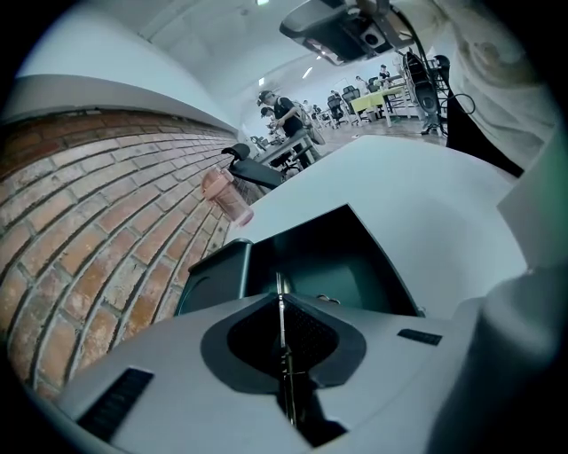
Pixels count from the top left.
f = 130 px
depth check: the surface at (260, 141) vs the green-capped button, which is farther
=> Green-capped button not found
Depth reading at the surface at (394, 247)? Roughly is fine.
=> Around 14 centimetres
Tell me if the pink cup is nearer to the camera than 23 centimetres. True or false?
=> False
What's the depth of the surface at (356, 210) in this frame? Roughly is fine.
=> Around 21 centimetres
